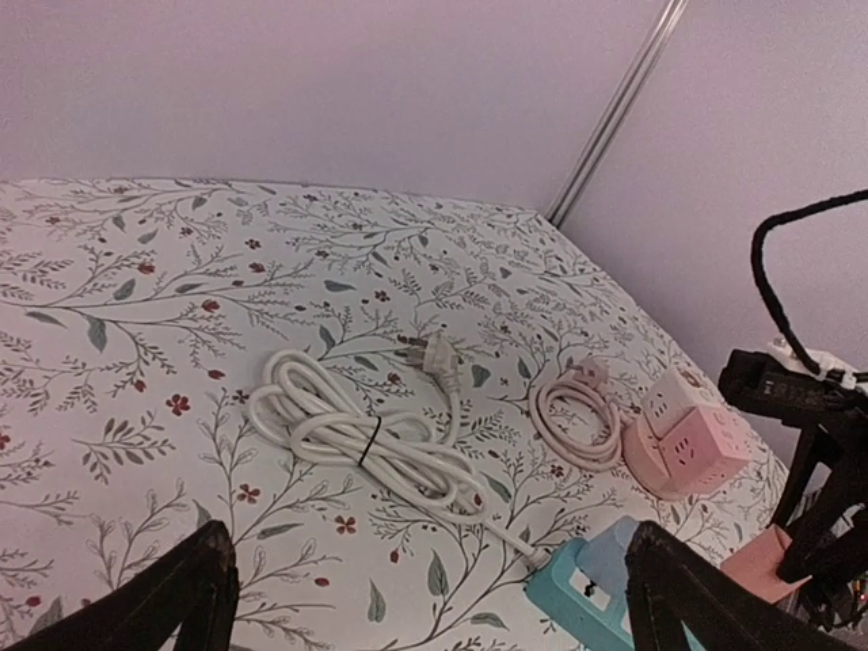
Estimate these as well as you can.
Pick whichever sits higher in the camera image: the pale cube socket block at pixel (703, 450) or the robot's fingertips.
The pale cube socket block at pixel (703, 450).
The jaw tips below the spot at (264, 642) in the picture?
Nope.
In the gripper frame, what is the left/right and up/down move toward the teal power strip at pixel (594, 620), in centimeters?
10.5 to the right and 18.9 down
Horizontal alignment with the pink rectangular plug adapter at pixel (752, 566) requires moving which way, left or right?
right
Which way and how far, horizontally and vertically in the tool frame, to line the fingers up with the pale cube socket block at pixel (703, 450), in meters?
0.242 to the right and 0.167 down
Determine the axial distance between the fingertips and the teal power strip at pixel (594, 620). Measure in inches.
2.9
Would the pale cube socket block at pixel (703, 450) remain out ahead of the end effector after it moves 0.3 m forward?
Nope.
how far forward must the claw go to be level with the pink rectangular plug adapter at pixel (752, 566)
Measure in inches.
2.1
